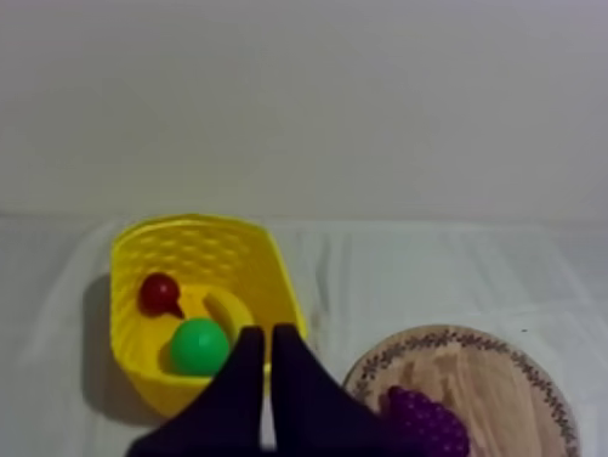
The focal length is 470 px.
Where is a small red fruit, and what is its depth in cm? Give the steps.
Position in the image: (159, 292)
Endpoints: (140, 295), (179, 295)
Size in the image = 179 - 140 = 39 px
True size ≈ 4.9 cm
Depth = focal length * true size / size in the image = 470 * 4.9 / 39 = 59.1 cm
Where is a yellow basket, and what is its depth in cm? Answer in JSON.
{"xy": [212, 250], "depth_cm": 60.8}
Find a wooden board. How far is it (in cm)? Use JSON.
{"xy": [448, 361], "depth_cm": 57.2}
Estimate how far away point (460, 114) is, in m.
0.69
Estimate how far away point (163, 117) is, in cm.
66.0
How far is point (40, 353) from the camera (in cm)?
53.1
